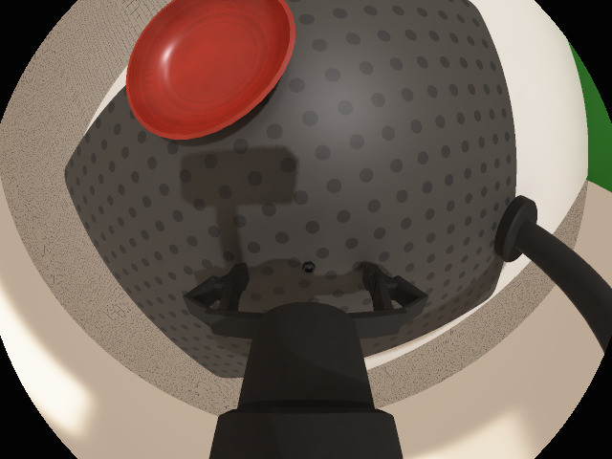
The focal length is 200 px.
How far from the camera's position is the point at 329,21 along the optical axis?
0.086 m

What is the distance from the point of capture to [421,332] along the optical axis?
235mm

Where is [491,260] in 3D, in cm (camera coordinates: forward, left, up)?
(18.7, -25.0, -4.2)

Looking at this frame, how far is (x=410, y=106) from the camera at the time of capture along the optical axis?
0.115m

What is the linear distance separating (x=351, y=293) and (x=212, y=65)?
22.4 centimetres

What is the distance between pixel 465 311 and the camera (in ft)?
0.749

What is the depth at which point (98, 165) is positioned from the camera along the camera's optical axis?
0.380 ft

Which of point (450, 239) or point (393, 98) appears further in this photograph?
point (450, 239)

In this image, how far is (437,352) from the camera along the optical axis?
5.595 ft

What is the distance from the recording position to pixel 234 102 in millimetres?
103

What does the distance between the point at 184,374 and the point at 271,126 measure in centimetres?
293.5

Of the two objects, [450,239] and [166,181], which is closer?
[166,181]

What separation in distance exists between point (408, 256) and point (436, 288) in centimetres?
7.5

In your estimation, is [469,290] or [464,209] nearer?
[464,209]

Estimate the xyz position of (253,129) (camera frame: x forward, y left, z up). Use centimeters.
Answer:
(12.1, 3.5, 6.7)

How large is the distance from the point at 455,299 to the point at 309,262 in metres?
0.218

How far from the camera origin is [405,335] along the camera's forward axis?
0.233 m

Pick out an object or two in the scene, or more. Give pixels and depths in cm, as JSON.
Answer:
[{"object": "nut", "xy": [309, 270], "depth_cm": 17.0}, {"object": "bowl", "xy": [207, 64], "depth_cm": 9.3}]
